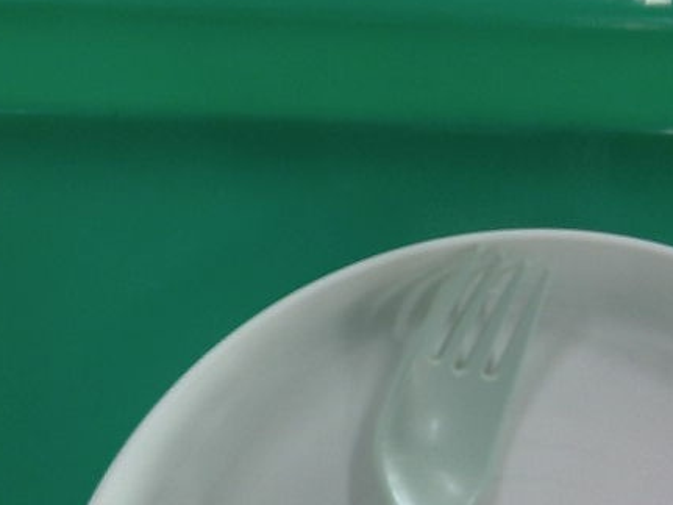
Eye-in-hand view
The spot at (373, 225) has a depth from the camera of 15.5 centimeters.
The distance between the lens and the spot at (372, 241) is 15.4 centimeters.
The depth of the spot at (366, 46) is 13.5 centimeters.
